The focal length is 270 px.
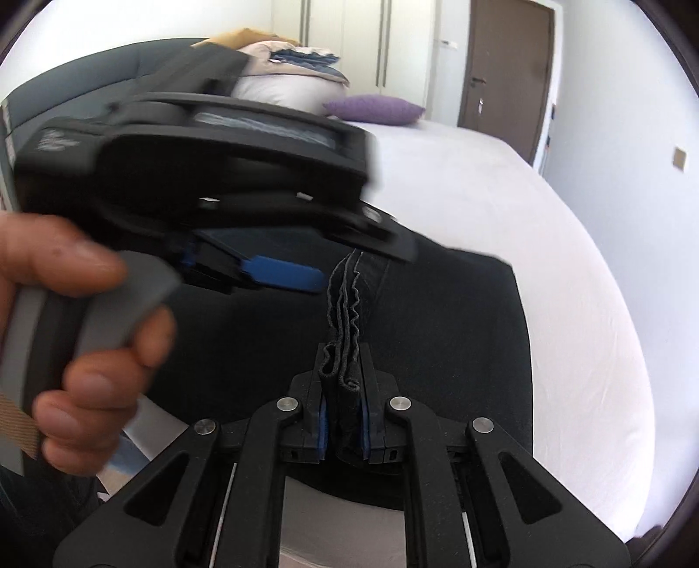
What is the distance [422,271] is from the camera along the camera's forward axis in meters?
0.217

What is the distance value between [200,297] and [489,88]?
3.093m

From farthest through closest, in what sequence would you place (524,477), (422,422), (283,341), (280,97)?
(280,97) → (283,341) → (422,422) → (524,477)

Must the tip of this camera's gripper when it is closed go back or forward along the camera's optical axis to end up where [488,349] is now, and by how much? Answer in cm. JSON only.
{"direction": "forward", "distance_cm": 3.4}

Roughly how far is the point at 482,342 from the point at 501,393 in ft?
0.131

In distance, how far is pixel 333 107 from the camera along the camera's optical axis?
1.002m

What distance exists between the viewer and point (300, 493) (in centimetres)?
12.0

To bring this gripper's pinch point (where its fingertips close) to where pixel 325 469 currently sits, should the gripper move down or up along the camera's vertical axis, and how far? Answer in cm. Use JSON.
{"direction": "down", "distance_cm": 7.0}

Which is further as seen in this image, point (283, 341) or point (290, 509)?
point (283, 341)

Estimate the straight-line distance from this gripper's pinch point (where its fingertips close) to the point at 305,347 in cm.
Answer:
5.0

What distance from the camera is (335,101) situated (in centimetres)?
100.1

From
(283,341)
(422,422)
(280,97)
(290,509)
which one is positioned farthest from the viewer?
(280,97)

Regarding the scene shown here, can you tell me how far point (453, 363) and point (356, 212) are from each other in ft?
0.381

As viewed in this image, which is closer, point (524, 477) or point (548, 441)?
point (524, 477)

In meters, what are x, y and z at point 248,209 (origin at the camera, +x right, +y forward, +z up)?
(-0.033, 0.085, 0.025)

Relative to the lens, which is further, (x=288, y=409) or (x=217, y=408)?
(x=217, y=408)

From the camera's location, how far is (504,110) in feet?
6.617

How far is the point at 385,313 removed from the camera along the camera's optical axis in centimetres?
18.3

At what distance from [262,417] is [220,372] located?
0.112 m

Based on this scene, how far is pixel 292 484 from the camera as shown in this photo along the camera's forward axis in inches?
4.86

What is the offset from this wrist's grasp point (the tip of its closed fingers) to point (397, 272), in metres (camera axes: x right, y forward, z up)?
(0.041, 0.084, 0.044)

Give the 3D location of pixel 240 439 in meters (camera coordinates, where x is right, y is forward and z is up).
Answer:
(-0.029, 0.061, -0.044)

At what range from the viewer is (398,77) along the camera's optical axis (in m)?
1.844

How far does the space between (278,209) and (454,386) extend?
0.456 ft

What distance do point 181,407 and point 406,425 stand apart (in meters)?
0.157

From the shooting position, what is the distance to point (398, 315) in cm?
18.2

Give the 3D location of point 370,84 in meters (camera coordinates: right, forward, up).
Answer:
(0.230, 1.952, 1.786)
